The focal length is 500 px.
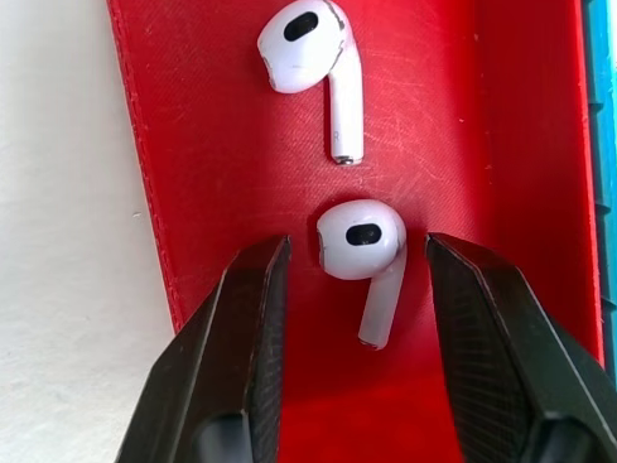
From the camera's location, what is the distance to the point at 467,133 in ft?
0.354

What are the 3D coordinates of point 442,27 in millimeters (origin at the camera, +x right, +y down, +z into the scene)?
(29, -44, 103)

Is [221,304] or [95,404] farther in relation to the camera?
[95,404]

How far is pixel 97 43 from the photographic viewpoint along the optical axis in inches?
3.82

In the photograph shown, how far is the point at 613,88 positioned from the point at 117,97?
0.310ft

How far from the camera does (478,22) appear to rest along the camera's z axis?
0.341 ft

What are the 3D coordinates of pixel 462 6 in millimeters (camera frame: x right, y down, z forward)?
(33, -49, 103)

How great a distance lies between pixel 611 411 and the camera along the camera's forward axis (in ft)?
0.191

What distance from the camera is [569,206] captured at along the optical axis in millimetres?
88

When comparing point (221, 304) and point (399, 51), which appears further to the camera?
point (399, 51)

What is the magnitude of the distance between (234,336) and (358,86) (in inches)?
2.26

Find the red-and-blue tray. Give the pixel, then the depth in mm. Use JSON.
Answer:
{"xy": [196, 91], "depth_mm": 100}

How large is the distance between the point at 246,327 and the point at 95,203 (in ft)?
0.175

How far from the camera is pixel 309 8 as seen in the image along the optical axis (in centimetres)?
9.1

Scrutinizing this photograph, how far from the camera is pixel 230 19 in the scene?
3.85 inches

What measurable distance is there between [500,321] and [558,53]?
0.166 feet

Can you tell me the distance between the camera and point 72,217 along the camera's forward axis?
4.08 inches

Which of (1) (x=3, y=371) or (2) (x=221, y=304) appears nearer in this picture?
(2) (x=221, y=304)
